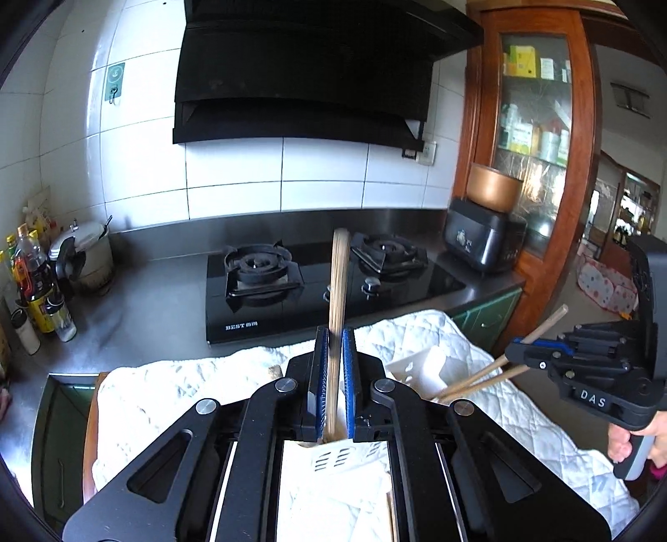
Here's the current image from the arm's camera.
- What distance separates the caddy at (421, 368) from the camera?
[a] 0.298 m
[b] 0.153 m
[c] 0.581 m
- a
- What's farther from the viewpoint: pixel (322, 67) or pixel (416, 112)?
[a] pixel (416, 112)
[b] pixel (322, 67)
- a
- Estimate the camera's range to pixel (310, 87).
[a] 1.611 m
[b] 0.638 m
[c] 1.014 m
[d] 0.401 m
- b
